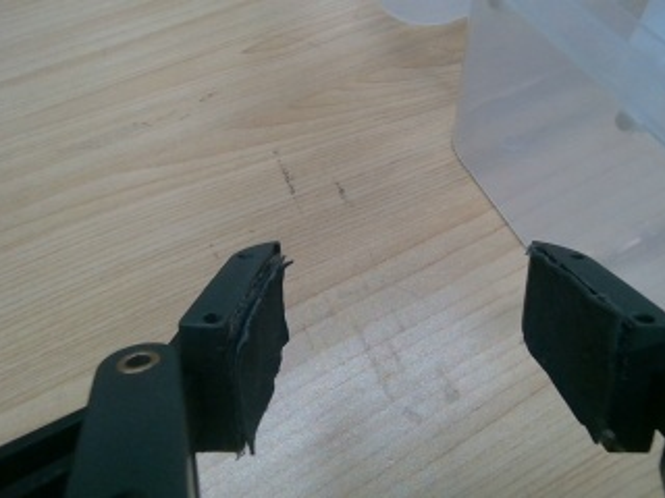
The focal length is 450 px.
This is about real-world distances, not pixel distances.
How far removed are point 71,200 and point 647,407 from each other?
24.2 centimetres

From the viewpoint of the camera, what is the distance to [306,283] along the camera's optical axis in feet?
0.629

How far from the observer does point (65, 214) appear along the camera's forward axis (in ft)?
0.730

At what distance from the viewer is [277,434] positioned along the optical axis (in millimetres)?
164

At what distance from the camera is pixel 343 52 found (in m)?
0.259

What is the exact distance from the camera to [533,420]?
15.6 cm

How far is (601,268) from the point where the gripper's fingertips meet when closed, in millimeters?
46

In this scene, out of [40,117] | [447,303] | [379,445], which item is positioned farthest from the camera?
[40,117]

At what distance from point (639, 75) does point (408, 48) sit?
0.176m

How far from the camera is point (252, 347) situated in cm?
8.0

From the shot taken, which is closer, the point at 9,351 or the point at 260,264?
the point at 260,264

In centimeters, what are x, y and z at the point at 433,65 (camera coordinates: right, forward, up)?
(5.6, 24.8, 10.3)

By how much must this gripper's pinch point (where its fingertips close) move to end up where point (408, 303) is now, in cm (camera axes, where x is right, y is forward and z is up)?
(1.5, 7.0, -1.5)

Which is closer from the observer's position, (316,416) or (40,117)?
(316,416)

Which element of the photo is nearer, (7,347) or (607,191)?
(607,191)

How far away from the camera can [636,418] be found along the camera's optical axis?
0.231 ft

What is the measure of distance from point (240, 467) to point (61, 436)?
11.0cm

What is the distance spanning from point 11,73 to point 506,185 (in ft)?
0.949

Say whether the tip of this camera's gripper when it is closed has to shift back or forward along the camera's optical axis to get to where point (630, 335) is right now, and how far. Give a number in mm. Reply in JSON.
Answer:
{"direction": "back", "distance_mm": 46}

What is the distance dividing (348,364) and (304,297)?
0.110ft

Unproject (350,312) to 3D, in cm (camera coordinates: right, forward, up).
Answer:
(0.7, 18.4, -2.6)

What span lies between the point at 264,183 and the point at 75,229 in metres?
0.091

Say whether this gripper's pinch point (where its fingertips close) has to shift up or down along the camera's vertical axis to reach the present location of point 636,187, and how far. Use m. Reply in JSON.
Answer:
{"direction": "up", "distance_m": 0.025}

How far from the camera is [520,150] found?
0.544 feet

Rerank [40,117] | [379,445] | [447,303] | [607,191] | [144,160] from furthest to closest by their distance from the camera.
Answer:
[40,117]
[144,160]
[447,303]
[379,445]
[607,191]

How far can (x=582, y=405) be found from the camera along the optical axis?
7.9 cm

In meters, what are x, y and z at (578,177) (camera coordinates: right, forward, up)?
(0.081, 0.142, 0.023)
